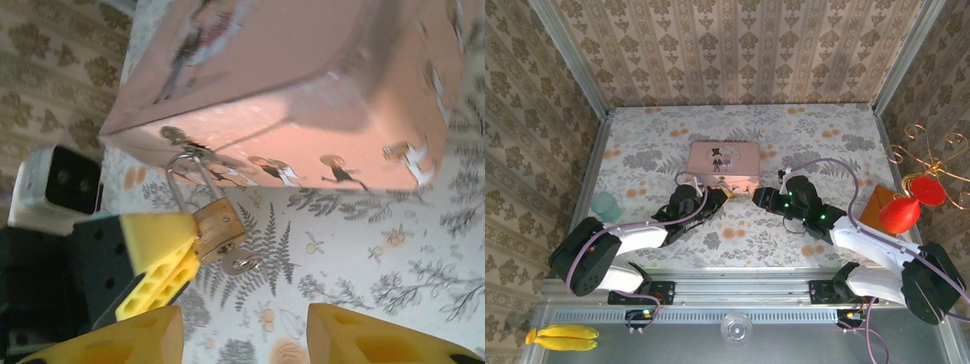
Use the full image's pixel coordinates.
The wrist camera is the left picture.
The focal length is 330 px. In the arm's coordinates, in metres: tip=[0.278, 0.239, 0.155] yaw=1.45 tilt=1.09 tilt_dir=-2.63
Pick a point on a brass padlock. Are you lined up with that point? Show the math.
Brass padlock: at (216, 228)
Going straight down, the gripper lands at: (435, 316)
Offset right in the image ≈ -0.062 m
Offset up in the image ≈ 0.047 m
Image right, in the arm's axes = (cos(yaw), sin(yaw)) = (cos(1.45), sin(1.45)) = (0.121, 0.993)
Image up, in the arm's axes = (-sin(yaw), cos(yaw)) = (-0.993, 0.121)
Move = offset right × image right + offset up × image up = -0.062 × (0.121, 0.993) + 0.047 × (-0.993, 0.121) = (-0.054, -0.056) m
New position = tip + move = (0.278, 0.239) + (-0.054, -0.056) = (0.224, 0.183) m
Distance to move = √((-0.054)² + (-0.056)²) = 0.078 m
Lined up (within 0.02 m)? 0.078 ≥ 0.02, so no
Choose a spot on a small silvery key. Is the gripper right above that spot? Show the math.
Small silvery key: at (239, 264)
Going straight down, the gripper lands at: (435, 316)
Offset right in the image ≈ -0.057 m
Offset up in the image ≈ 0.028 m
Image right, in the arm's axes = (cos(yaw), sin(yaw)) = (cos(1.45), sin(1.45)) = (0.121, 0.993)
Image up, in the arm's axes = (-sin(yaw), cos(yaw)) = (-0.993, 0.121)
Move = offset right × image right + offset up × image up = -0.057 × (0.121, 0.993) + 0.028 × (-0.993, 0.121) = (-0.035, -0.053) m
New position = tip + move = (0.278, 0.239) + (-0.035, -0.053) = (0.243, 0.186) m
Distance to move = √((-0.035)² + (-0.053)²) = 0.064 m
Lined up (within 0.02 m)? 0.064 ≥ 0.02, so no
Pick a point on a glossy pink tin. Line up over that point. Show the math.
Glossy pink tin: at (307, 67)
Going straight down, the gripper lands at: (435, 316)
Offset right in the image ≈ 0.018 m (measured in the arm's xy plane; from this camera angle, the point appears left of the landing spot)
Offset up in the image ≈ 0.087 m
Image right, in the arm's axes = (cos(yaw), sin(yaw)) = (cos(1.45), sin(1.45)) = (0.121, 0.993)
Image up, in the arm's axes = (-sin(yaw), cos(yaw)) = (-0.993, 0.121)
Move = offset right × image right + offset up × image up = 0.018 × (0.121, 0.993) + 0.087 × (-0.993, 0.121) = (-0.084, 0.028) m
New position = tip + move = (0.278, 0.239) + (-0.084, 0.028) = (0.194, 0.267) m
Distance to move = √((-0.084)² + 0.028²) = 0.089 m
Lined up before moving (within 0.02 m)? 0.089 ≥ 0.02, so no
